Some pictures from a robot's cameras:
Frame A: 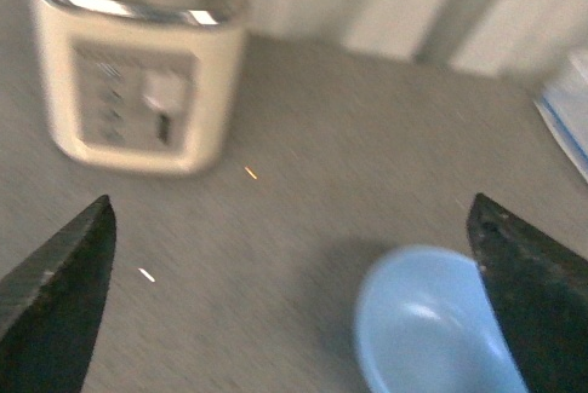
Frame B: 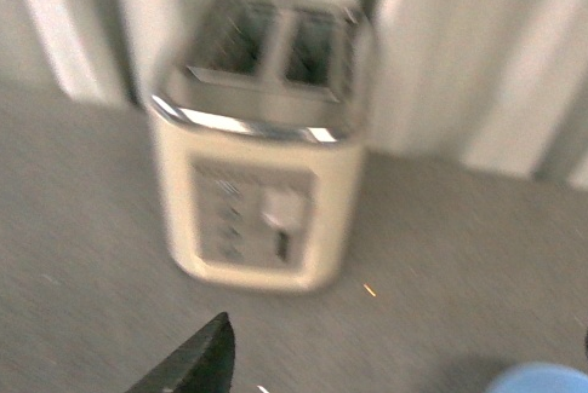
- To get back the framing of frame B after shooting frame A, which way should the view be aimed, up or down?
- up
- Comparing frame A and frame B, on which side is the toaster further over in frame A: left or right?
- left
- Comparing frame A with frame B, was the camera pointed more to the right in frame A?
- yes
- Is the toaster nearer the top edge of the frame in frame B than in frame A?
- no
